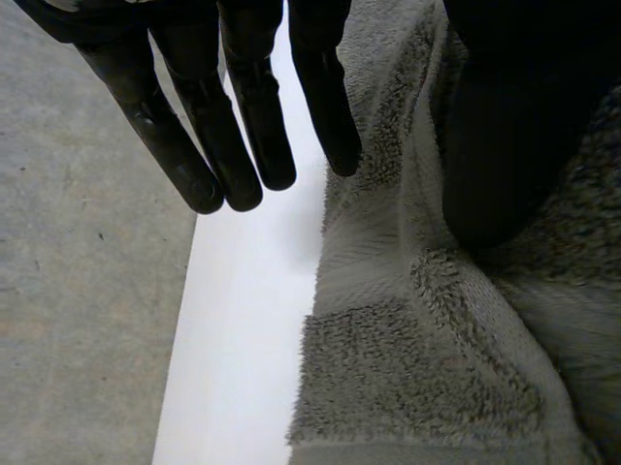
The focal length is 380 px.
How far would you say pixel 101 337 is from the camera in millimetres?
417

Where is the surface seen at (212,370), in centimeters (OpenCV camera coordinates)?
(-8.5, 11.6, 32.7)

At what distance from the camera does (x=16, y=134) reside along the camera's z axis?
38.0 cm

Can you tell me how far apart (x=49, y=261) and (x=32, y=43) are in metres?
0.225

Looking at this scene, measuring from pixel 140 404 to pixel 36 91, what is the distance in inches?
14.12

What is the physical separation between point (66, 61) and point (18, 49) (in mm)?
40

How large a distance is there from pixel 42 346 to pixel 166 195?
0.204 meters

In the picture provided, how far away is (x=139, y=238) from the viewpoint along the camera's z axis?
0.438m

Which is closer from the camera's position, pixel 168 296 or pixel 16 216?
pixel 16 216

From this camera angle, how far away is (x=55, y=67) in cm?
39.7

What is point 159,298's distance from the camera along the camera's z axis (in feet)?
1.475

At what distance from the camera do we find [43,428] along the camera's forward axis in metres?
0.389

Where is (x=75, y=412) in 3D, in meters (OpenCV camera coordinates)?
(-0.253, 0.189, 0.404)

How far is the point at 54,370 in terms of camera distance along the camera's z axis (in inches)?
15.52

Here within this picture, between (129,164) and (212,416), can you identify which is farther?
(129,164)

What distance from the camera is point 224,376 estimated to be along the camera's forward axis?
301 millimetres

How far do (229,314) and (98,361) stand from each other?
0.201 m

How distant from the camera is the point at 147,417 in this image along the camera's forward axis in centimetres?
44.2

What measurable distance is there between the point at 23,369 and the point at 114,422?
11.1 centimetres

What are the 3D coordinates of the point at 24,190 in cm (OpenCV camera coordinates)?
(-29.1, -4.6, 38.2)

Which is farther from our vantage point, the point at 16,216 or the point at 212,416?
the point at 16,216
